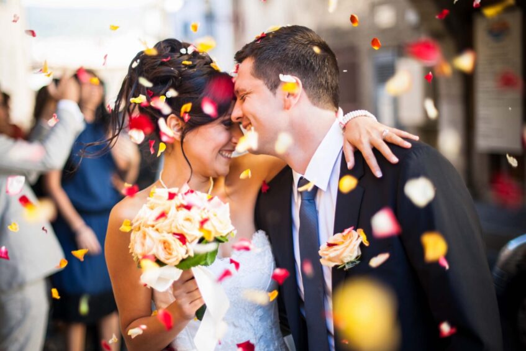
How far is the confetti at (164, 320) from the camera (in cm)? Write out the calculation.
Opposite edges: (159, 309), (172, 327)
Actual size ≈ 8.5 cm
Size in pixels = sqrt((172 - 159)^2 + (327 - 309)^2) = 22 px
Focal length ≈ 530 px
Depth = focal length * actual size / size in pixels = 530 * 8.5 / 22 = 204.8 cm
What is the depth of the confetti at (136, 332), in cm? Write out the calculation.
Opposite edges: (127, 335), (146, 326)
Actual size ≈ 8.6 cm
Size in pixels = sqrt((146 - 127)^2 + (335 - 326)^2) = 21 px
Depth = focal length * actual size / size in pixels = 530 * 8.6 / 21 = 217.0 cm
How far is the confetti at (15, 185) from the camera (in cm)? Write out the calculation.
Opposite edges: (14, 175), (14, 195)
Actual size ≈ 11.8 cm
Size in pixels = 195 - 175 = 20 px
Depth = focal length * actual size / size in pixels = 530 * 11.8 / 20 = 312.7 cm
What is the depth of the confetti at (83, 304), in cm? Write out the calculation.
Opposite edges: (84, 294), (84, 316)
Actual size ≈ 15.0 cm
Size in pixels = 316 - 294 = 22 px
Depth = focal length * actual size / size in pixels = 530 * 15.0 / 22 = 361.4 cm
